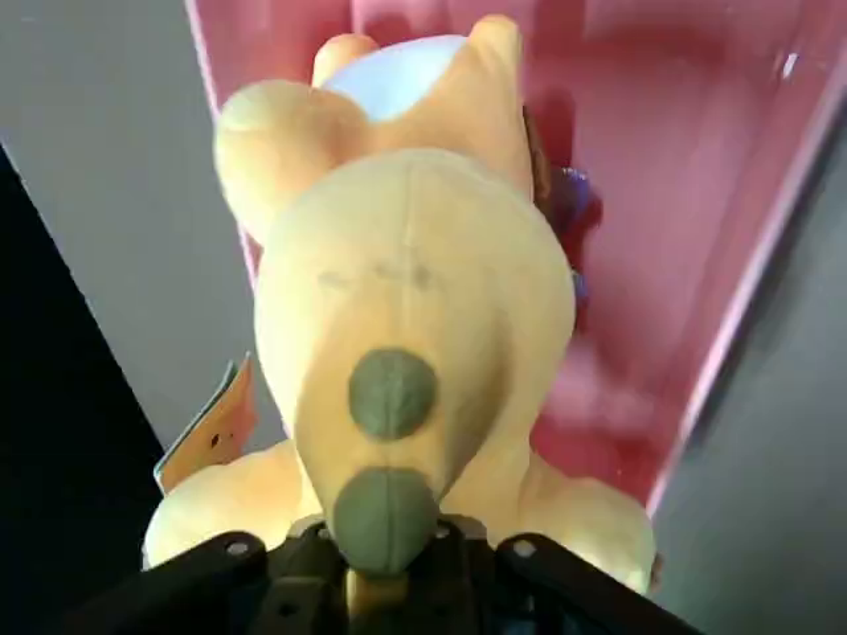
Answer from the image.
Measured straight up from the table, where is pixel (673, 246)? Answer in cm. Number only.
0.0

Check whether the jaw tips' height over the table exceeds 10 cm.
Yes

